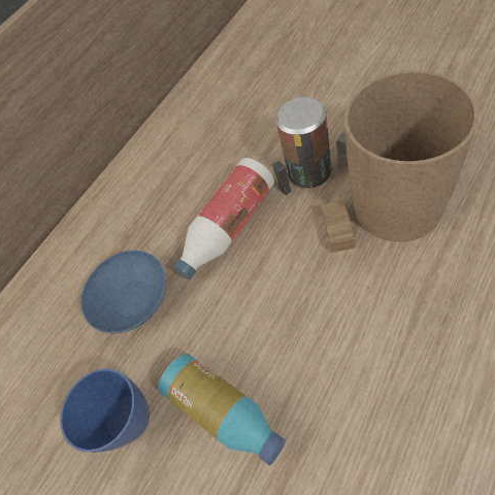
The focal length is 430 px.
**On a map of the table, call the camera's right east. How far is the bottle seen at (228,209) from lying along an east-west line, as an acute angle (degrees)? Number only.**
56

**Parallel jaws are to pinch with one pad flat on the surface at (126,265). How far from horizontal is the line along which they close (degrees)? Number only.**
50

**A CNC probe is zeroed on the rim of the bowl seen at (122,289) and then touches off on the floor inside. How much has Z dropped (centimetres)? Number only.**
2.9

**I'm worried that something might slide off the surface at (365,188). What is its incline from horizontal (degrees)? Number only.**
88

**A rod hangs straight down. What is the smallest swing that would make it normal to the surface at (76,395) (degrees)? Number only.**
85

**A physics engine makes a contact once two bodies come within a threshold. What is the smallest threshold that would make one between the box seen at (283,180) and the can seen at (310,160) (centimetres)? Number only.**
1.0

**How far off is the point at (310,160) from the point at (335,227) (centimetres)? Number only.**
9.8

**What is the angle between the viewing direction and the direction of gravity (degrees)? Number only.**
32

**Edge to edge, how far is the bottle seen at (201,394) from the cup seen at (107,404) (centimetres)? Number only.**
1.8

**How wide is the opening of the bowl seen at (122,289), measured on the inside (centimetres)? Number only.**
11.7

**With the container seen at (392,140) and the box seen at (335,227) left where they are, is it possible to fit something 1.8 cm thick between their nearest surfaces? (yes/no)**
no

